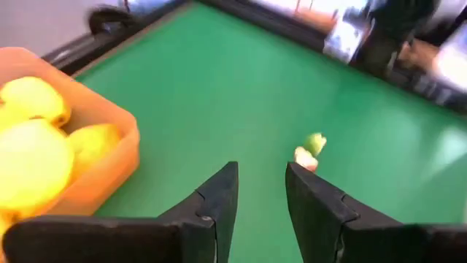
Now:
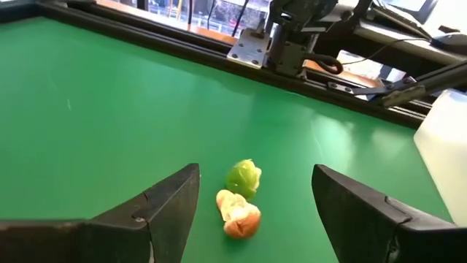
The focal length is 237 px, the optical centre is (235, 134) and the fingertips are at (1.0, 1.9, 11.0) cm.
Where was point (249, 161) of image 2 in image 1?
[319, 134]
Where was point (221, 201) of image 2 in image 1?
[296, 155]
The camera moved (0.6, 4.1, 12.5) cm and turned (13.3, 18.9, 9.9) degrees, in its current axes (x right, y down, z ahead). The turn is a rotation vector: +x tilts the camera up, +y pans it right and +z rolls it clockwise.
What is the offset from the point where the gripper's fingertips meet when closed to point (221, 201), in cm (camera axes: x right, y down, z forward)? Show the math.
Same point in image 1: (296, 155)
Lens distortion: small
With the camera's turn undone = (296, 155) rotated by (-13.3, -18.9, -9.9) degrees = (225, 207)
Disparity in y = 207 - 201 = 6 px, too small to triangulate
Depth by eye ≈ 15.7 cm
Right of the camera = (x - centre x) × depth / focal length = (221 - 235) × 15.7 / 237 = -0.9 cm
Down from the camera = (y - centre y) × depth / focal length = (201 - 134) × 15.7 / 237 = 4.4 cm
From the fingertips = (right, down, depth) - fingertips = (-0.9, 4.4, 15.7) - (1.0, 1.9, 11.0) = (-1.9, 2.5, 4.7) cm
Between the fingers? no
